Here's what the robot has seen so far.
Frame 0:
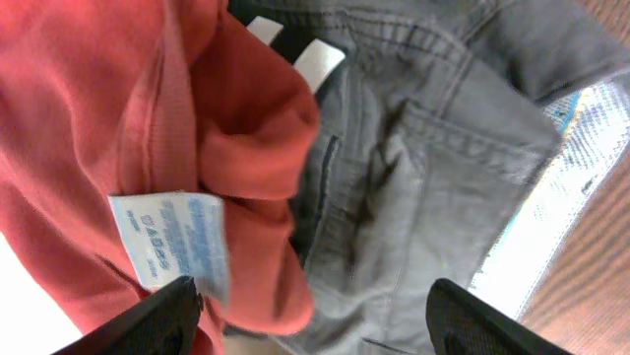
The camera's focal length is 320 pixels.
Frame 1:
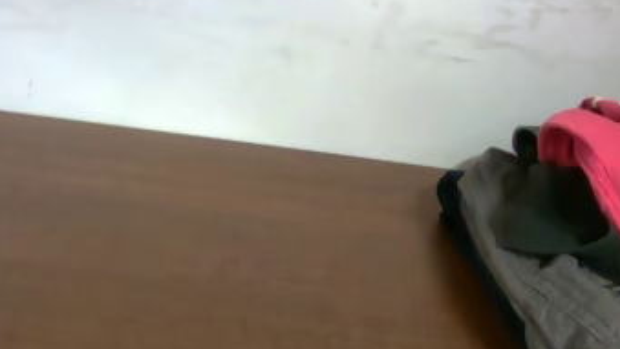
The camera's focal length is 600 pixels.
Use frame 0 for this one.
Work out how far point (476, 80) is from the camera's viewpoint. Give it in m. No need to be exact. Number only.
0.11
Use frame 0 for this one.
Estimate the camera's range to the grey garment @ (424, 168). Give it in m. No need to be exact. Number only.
0.13
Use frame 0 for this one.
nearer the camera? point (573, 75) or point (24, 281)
point (573, 75)
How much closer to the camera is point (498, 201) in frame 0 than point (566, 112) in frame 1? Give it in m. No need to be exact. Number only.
0.25
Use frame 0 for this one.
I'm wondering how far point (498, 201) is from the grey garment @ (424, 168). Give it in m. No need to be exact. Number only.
0.03
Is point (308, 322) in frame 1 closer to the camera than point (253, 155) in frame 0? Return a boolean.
false
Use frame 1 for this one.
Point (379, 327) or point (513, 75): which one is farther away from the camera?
point (513, 75)
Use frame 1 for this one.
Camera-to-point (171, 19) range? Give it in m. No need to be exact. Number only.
0.59
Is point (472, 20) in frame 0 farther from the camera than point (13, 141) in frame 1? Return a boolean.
false
